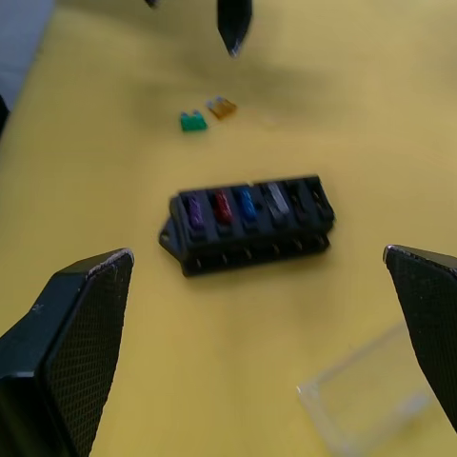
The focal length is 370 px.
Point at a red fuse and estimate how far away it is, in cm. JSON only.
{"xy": [223, 213], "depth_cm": 20.0}
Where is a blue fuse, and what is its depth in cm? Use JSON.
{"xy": [248, 209], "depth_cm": 20.2}
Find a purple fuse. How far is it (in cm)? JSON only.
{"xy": [195, 218], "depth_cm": 19.8}
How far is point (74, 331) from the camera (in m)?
0.065
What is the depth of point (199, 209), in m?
0.201
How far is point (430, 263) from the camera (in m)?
0.082
